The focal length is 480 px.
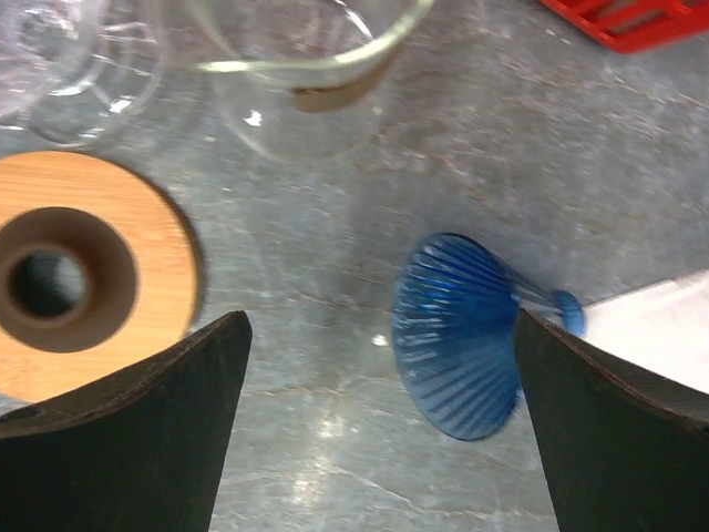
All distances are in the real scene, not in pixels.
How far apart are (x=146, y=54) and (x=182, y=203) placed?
73mm

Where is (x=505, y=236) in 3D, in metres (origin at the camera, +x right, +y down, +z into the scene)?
(0.085, -0.017, 0.263)

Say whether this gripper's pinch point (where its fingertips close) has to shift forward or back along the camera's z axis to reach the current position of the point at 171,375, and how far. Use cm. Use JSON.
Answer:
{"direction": "back", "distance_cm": 5.1}

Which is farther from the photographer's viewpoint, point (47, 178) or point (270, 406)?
point (270, 406)

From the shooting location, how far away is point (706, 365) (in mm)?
270

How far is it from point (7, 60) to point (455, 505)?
1.071 feet

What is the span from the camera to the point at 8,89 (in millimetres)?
234

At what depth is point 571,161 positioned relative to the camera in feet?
0.861

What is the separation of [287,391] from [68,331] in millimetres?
108

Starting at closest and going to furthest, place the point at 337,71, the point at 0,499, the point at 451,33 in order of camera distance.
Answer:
the point at 0,499, the point at 337,71, the point at 451,33

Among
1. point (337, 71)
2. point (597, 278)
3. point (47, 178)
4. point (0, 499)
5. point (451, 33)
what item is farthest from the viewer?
point (597, 278)

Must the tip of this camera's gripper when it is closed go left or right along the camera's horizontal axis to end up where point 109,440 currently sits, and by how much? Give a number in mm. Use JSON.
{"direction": "left", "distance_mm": 46}

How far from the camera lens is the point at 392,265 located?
25.8cm

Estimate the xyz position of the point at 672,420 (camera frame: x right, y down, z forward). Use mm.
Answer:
(46, 22, 65)

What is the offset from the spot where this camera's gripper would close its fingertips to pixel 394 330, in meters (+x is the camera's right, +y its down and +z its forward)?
(0.014, 0.018, 0.112)

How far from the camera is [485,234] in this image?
263 millimetres

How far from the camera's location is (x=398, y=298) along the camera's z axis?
260mm

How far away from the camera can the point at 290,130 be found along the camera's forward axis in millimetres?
247

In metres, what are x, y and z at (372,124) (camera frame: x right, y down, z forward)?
(0.010, -0.074, 0.251)

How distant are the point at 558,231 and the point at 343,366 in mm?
143

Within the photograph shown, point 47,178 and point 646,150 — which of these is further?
point 646,150

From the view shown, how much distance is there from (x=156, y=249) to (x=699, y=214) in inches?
12.05

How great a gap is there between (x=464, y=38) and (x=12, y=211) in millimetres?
237

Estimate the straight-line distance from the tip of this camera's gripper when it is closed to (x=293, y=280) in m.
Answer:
0.113

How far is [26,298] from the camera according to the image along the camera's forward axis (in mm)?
228

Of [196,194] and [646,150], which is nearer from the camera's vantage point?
[196,194]

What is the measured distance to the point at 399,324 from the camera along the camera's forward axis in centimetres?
26.0
